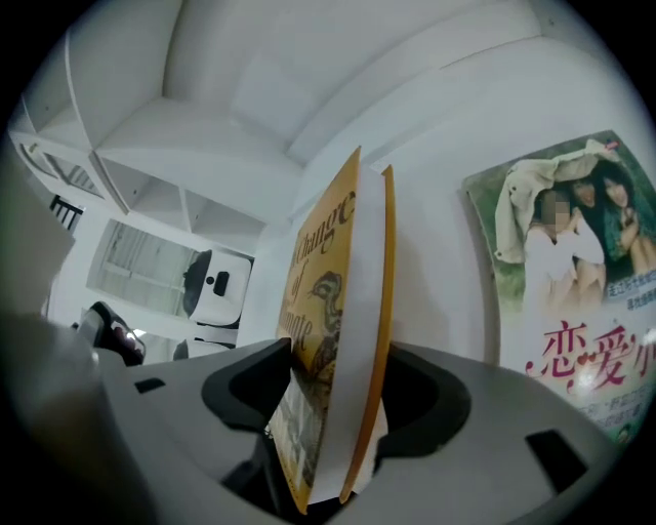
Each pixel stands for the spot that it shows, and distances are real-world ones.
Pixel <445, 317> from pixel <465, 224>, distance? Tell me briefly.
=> About 6.8 cm.
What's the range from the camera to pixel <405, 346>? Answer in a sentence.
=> Pixel <405, 346> sits about 7.1 cm away.
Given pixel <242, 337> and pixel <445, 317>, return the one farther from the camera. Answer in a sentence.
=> That's pixel <242, 337>.
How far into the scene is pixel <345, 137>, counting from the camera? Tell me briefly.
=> About 27.5 cm.
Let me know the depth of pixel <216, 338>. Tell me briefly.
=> Around 99.2 cm.
